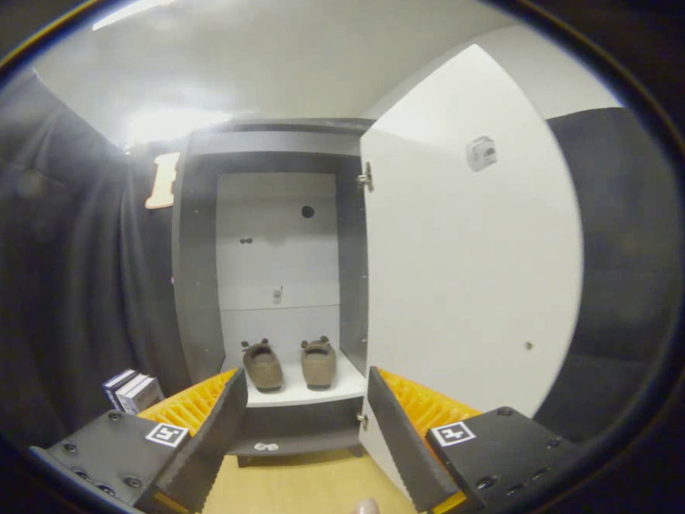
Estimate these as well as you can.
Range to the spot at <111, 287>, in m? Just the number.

0.59

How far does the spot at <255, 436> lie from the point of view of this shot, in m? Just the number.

0.45

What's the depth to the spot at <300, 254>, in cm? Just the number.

70

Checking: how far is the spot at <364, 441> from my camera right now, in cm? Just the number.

43

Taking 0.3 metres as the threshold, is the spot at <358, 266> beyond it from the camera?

Yep

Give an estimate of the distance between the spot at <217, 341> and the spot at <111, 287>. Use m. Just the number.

0.50

